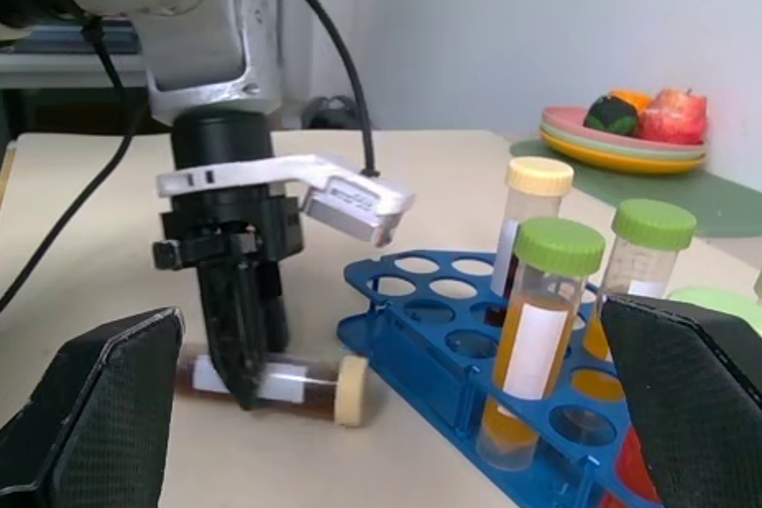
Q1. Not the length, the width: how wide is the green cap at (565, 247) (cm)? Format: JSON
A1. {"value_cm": 3.5}

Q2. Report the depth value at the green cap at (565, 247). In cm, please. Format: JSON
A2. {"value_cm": 26.1}

